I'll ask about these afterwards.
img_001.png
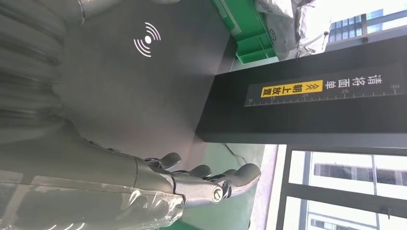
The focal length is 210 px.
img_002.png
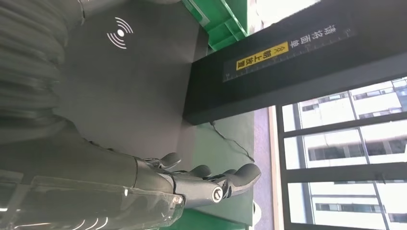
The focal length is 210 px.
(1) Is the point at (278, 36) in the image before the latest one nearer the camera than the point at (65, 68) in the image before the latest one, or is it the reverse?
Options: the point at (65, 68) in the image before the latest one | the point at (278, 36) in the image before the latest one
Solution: the point at (65, 68) in the image before the latest one
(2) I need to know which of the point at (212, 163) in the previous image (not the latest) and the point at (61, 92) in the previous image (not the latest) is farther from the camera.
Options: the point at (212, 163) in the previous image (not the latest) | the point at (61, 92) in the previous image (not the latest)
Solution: the point at (212, 163) in the previous image (not the latest)
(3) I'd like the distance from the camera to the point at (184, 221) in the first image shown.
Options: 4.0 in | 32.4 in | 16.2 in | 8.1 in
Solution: 16.2 in
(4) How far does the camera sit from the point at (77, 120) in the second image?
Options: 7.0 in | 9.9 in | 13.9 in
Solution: 9.9 in
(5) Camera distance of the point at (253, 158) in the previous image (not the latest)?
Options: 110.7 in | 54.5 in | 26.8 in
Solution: 26.8 in
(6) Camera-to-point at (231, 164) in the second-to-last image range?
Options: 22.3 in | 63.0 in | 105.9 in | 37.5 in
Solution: 22.3 in
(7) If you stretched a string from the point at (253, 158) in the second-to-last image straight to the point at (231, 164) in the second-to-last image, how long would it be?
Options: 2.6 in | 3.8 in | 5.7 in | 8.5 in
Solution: 5.7 in
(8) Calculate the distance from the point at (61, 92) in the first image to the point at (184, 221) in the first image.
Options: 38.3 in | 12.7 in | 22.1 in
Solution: 12.7 in
